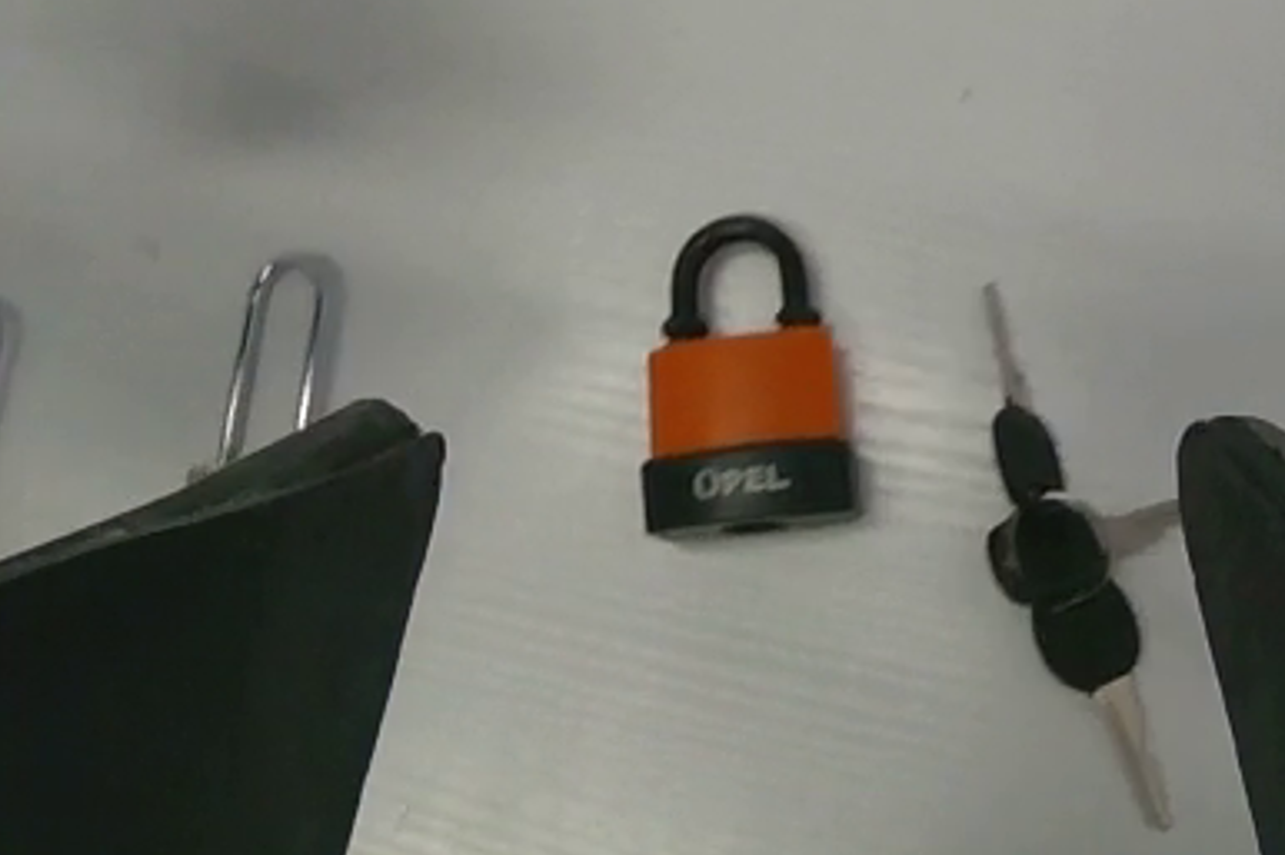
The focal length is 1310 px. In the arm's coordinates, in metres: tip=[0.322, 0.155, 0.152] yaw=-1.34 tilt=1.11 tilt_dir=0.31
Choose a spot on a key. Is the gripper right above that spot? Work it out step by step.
Key: at (1086, 637)
Where the gripper would land: (908, 513)
Error right in the image ≈ 0.038 m
Error up in the image ≈ -0.026 m
Image right, in the arm's axes = (cos(yaw), sin(yaw)) = (cos(-1.34), sin(-1.34)) = (0.229, -0.973)
Image up, in the arm's axes = (-sin(yaw), cos(yaw)) = (0.973, 0.229)
Move = error right * image right + error up * image up = 0.038 * (0.229, -0.973) + (-0.026) * (0.973, 0.229) = (-0.017, -0.043) m
Goal = tip + move = (0.322, 0.155) + (-0.017, -0.043) = (0.305, 0.112) m
Length of the move = sqrt((-0.017)^2 + (-0.043)^2) = 0.046 m
Lined up (within 0.02 m)? 0.046 >= 0.02, so no
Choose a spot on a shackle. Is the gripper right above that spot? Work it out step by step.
Shackle: at (747, 227)
Where the gripper would land: (908, 513)
Error right in the image ≈ -0.036 m
Error up in the image ≈ 0.064 m
Image right, in the arm's axes = (cos(yaw), sin(yaw)) = (cos(-1.34), sin(-1.34)) = (0.229, -0.973)
Image up, in the arm's axes = (-sin(yaw), cos(yaw)) = (0.973, 0.229)
Move = error right * image right + error up * image up = -0.036 * (0.229, -0.973) + 0.064 * (0.973, 0.229) = (0.054, 0.050) m
Goal = tip + move = (0.322, 0.155) + (0.054, 0.050) = (0.376, 0.205) m
Length of the move = sqrt(0.054^2 + 0.050^2) = 0.074 m
Lined up (within 0.02 m)? 0.074 >= 0.02, so no
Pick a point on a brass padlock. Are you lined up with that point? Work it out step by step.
Brass padlock: at (324, 327)
Where the gripper would land: (908, 513)
Error right in the image ≈ -0.143 m
Error up in the image ≈ 0.044 m
Image right, in the arm's axes = (cos(yaw), sin(yaw)) = (cos(-1.34), sin(-1.34)) = (0.229, -0.973)
Image up, in the arm's axes = (-sin(yaw), cos(yaw)) = (0.973, 0.229)
Move = error right * image right + error up * image up = -0.143 * (0.229, -0.973) + 0.044 * (0.973, 0.229) = (0.010, 0.149) m
Goal = tip + move = (0.322, 0.155) + (0.010, 0.149) = (0.332, 0.304) m
Length of the move = sqrt(0.010^2 + 0.149^2) = 0.149 m
Lined up (within 0.02 m)? 0.149 >= 0.02, so no
